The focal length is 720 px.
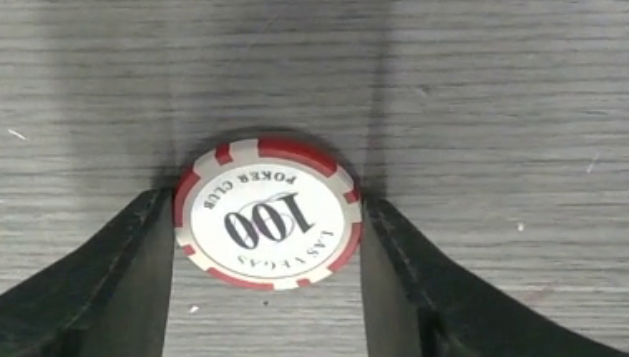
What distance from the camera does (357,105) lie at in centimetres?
13.5

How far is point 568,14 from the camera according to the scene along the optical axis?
0.405 ft

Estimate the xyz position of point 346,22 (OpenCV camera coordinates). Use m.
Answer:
(0.005, -0.027, 0.124)

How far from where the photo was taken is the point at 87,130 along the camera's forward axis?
0.139 m

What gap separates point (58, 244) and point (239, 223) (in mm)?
44

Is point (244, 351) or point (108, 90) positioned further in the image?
point (244, 351)

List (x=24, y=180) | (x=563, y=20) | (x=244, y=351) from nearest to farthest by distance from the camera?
(x=563, y=20) < (x=24, y=180) < (x=244, y=351)

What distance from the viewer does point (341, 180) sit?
141 mm

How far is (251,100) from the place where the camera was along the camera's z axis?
0.135 meters

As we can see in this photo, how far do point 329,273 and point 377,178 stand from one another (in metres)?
0.024

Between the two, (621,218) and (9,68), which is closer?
(9,68)

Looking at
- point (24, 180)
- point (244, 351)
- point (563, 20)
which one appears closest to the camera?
point (563, 20)

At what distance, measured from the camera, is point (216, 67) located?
0.130 metres

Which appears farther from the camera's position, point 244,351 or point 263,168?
point 244,351

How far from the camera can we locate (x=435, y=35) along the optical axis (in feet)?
0.414

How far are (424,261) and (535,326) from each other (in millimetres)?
25

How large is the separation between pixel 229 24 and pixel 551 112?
0.204 ft

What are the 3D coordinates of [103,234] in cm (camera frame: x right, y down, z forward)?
(-3.4, 0.9, 11.5)

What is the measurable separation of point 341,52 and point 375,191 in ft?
0.109

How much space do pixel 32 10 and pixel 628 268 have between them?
0.442ft

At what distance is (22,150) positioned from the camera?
0.142 m

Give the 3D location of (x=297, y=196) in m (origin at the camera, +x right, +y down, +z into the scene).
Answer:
(-0.004, 0.003, 0.143)

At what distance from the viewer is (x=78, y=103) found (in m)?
0.135
